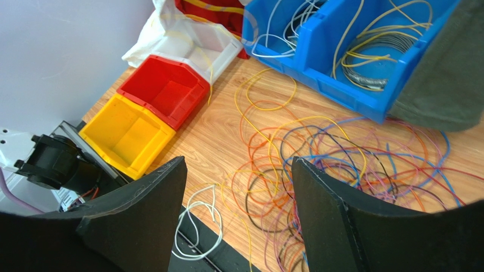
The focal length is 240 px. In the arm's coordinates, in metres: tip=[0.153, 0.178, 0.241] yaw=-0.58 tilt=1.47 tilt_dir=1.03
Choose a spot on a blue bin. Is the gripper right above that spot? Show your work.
Blue bin: at (306, 66)
Going straight down, the gripper lands at: (300, 235)
Gap right in the image ~ 0.054 m
Gap up in the image ~ 0.246 m
Image right, in the arm's axes = (cos(yaw), sin(yaw)) = (cos(-0.58), sin(-0.58)) = (0.836, -0.548)
Image up, in the arm's axes = (-sin(yaw), cos(yaw)) = (0.548, 0.836)
Move = gap right * image right + gap up * image up = 0.054 * (0.836, -0.548) + 0.246 * (0.548, 0.836) = (0.180, 0.176) m
Goal = tip + move = (0.153, 0.178) + (0.180, 0.176) = (0.333, 0.354) m
Length of the move = sqrt(0.180**2 + 0.176**2) = 0.252 m
Lined up (within 0.02 m)? 0.252 >= 0.02, so no
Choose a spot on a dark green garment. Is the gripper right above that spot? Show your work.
Dark green garment: at (439, 103)
Going straight down, the gripper lands at: (300, 235)
Gap right in the image ~ 0.181 m
Gap up in the image ~ 0.108 m
Image right, in the arm's axes = (cos(yaw), sin(yaw)) = (cos(-0.58), sin(-0.58)) = (0.836, -0.548)
Image up, in the arm's axes = (-sin(yaw), cos(yaw)) = (0.548, 0.836)
Move = gap right * image right + gap up * image up = 0.181 * (0.836, -0.548) + 0.108 * (0.548, 0.836) = (0.210, -0.009) m
Goal = tip + move = (0.153, 0.178) + (0.210, -0.009) = (0.363, 0.169) m
Length of the move = sqrt(0.210**2 + (-0.009)**2) = 0.210 m
Lined up (within 0.02 m)? 0.210 >= 0.02, so no
